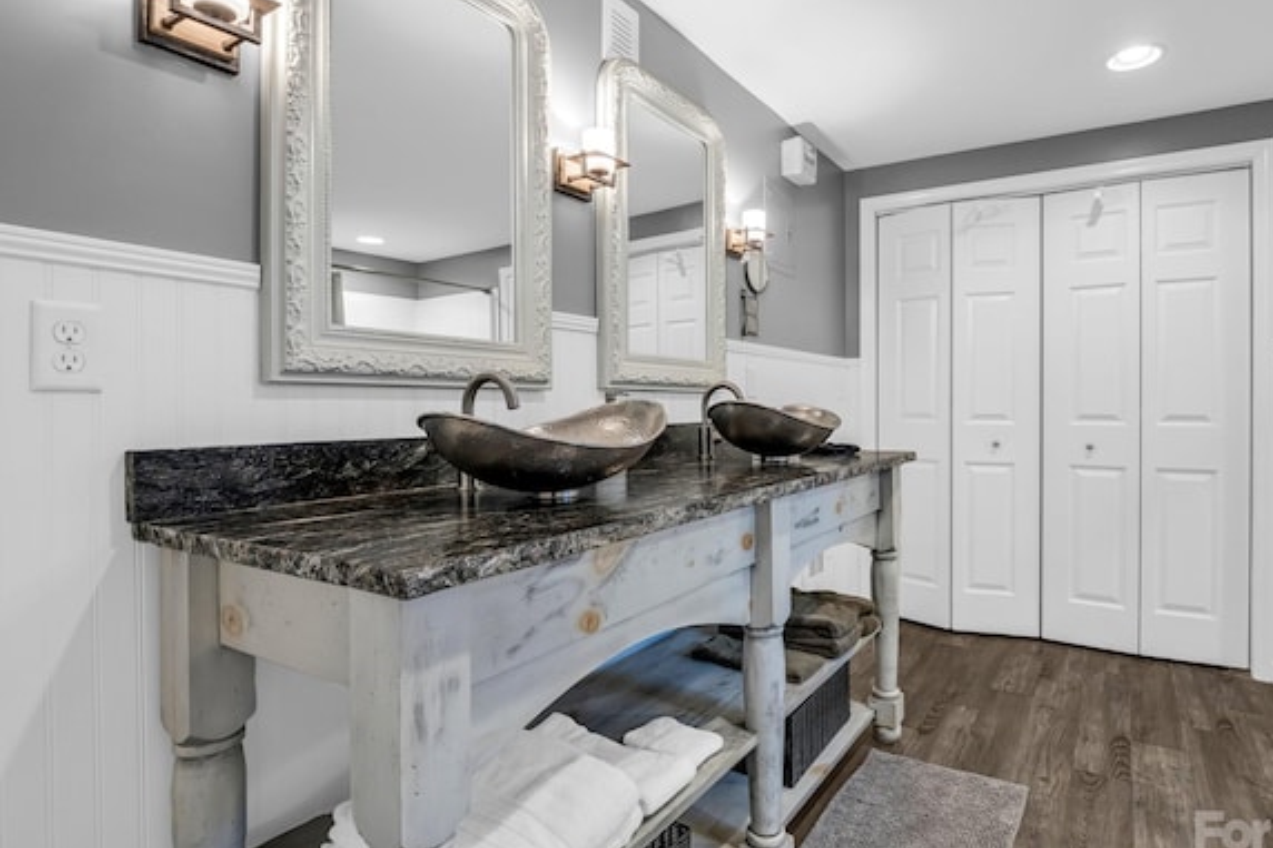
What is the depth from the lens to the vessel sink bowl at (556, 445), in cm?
107.5
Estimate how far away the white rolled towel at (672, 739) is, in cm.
136.6
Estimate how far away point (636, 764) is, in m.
1.270
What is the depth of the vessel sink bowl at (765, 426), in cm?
185.2
